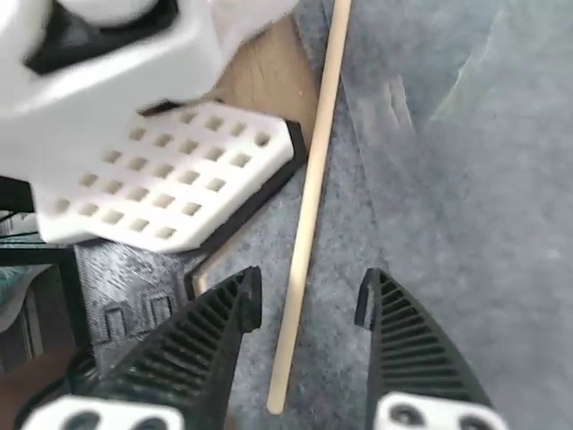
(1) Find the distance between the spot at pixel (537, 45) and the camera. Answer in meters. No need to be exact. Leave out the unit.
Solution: 0.13
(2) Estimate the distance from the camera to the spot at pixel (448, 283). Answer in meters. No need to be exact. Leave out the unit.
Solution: 0.13
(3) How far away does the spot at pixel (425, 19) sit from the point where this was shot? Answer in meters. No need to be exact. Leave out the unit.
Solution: 0.13
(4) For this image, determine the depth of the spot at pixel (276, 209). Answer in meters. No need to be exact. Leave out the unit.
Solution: 0.13
